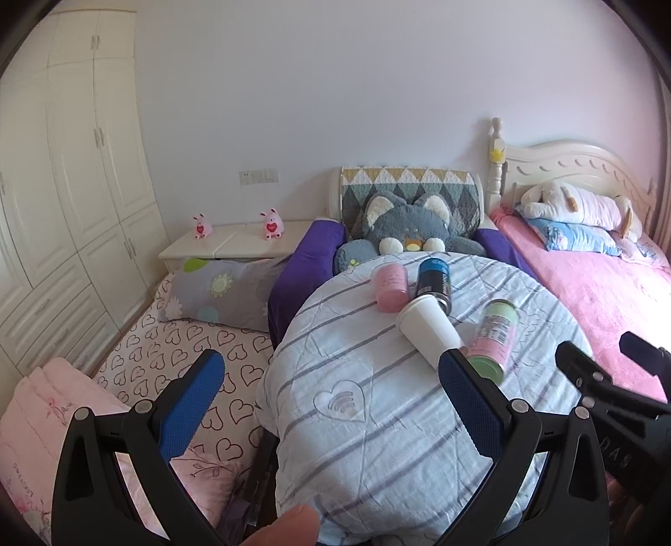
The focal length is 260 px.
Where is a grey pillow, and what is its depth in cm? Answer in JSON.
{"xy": [208, 290], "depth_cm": 109.8}
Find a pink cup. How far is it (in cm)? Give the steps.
Location: (388, 277)
Edges: (388, 263), (392, 312)
Apparent size = √((392 − 388)² + (312 − 263)²) = 49 px
Real size ≈ 8.8 cm
Depth = focal length × real size / apparent size = 260 × 8.8 / 49 = 46.7 cm
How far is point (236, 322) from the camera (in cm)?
104.5
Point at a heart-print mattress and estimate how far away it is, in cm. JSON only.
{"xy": [154, 353], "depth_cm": 94.4}
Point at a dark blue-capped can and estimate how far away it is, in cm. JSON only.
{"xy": [434, 270], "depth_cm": 42.9}
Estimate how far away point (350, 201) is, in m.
1.168
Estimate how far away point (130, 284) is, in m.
1.452
